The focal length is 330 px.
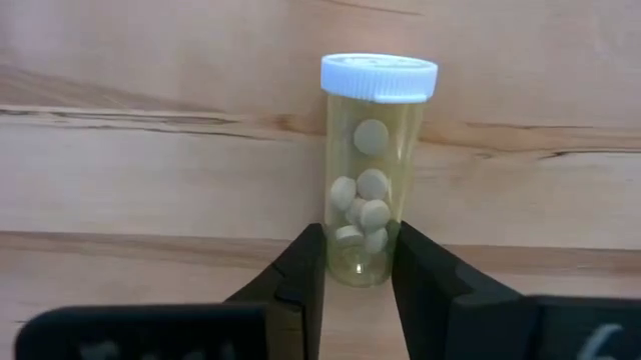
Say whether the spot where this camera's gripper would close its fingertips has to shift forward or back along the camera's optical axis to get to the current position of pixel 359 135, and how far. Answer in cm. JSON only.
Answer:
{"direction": "back", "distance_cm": 2.6}

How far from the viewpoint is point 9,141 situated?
0.10m

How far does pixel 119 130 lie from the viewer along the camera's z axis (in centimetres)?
9.6

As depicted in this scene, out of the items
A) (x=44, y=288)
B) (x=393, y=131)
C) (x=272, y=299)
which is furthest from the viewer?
(x=44, y=288)

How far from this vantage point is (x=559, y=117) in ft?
0.31

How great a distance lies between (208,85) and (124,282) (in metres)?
0.08

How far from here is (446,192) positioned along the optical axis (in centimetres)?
10.5

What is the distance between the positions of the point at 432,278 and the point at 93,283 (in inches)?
4.88

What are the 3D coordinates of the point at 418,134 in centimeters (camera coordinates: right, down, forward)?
(2.6, -1.3, 9.4)

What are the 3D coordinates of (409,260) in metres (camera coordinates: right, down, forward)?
(0.021, 0.020, 0.081)

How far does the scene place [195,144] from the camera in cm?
9.8

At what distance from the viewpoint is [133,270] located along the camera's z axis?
118 millimetres

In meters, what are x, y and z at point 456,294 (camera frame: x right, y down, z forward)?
(0.024, 0.022, 0.061)

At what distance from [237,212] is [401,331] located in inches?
3.24

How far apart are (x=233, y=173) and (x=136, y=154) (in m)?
0.03

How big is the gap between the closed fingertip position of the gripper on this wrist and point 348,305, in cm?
3.4

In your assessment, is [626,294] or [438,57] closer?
[438,57]

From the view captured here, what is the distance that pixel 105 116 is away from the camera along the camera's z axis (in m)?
0.09

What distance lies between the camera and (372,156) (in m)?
0.09

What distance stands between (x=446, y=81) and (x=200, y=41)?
6.8cm

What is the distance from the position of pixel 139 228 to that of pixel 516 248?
13.2 centimetres

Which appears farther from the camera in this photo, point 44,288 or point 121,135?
point 44,288

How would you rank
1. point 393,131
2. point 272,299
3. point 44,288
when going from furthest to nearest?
point 44,288 → point 393,131 → point 272,299

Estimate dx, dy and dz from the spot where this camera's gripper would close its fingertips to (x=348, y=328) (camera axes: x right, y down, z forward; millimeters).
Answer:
(-2, 42, 22)

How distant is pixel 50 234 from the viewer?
112mm

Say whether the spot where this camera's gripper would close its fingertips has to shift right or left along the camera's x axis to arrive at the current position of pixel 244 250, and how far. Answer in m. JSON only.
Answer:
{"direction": "left", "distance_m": 0.039}

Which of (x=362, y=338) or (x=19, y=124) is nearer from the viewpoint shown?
(x=19, y=124)
